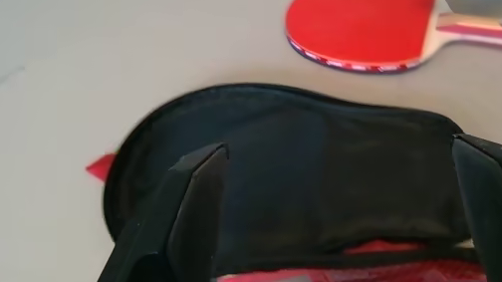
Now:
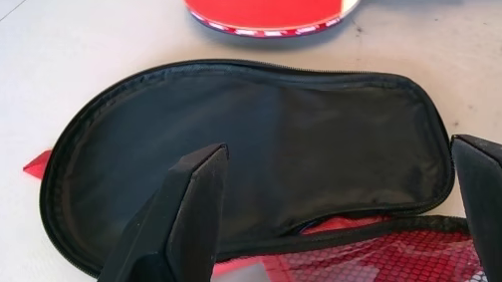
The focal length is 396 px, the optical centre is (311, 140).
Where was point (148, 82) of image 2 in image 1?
[204, 99]
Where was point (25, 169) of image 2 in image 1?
[88, 170]
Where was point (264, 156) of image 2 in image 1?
[309, 178]
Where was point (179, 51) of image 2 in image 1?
[232, 73]
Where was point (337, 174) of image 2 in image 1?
[377, 201]
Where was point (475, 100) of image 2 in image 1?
out of view
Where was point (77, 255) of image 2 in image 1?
hidden
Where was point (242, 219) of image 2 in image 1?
[287, 235]
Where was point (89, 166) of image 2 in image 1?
[146, 172]
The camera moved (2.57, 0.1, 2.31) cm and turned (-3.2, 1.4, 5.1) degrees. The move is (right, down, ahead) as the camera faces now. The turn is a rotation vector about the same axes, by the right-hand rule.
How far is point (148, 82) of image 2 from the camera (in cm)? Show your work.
Same point in image 1: (204, 99)
Lens distortion: small
With the camera's turn undone = (204, 99) rotated by (3.2, -1.4, -5.1) degrees = (189, 86)
Parallax in x = 189 - 148 = 41 px
Pixels from centre = 189 - 311 = -122 px
Depth = (focal length * move right - pixels from centre * move ahead) / parallax = (396 * 2.57 - (-122) * 2.31) / 41 = (1017.72 - (-281.82)) / 41 = 1299.54 / 41 = 31.7 cm
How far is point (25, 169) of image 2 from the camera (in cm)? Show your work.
Same point in image 1: (88, 170)
Lens distortion: small
With the camera's turn undone = (88, 170) rotated by (3.2, -1.4, -5.1) degrees = (79, 168)
Parallax in x = 79 - 25 = 54 px
Pixels from centre = 79 - 311 = -232 px
Depth = (focal length * move right - pixels from centre * move ahead) / parallax = (396 * 2.57 - (-232) * 2.31) / 54 = (1017.72 - (-535.92)) / 54 = 1553.64 / 54 = 28.8 cm
